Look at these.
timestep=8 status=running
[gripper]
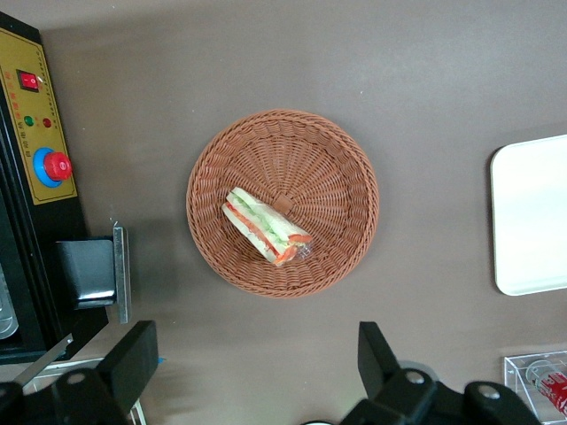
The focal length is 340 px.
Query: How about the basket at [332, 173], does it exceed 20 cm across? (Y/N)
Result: Y
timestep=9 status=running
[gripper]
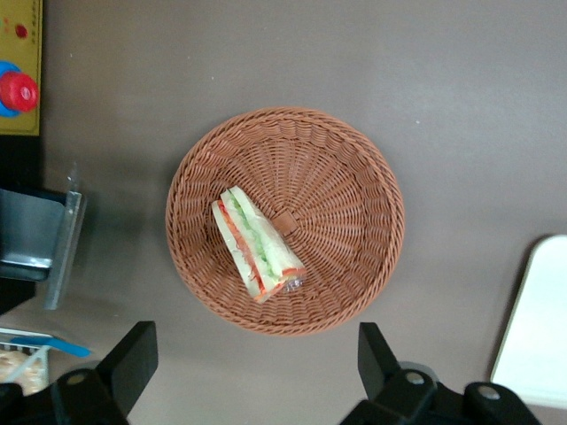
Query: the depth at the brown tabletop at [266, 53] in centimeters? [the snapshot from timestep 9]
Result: 42.5 cm
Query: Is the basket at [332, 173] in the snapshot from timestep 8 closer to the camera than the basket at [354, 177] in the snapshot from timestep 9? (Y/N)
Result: N
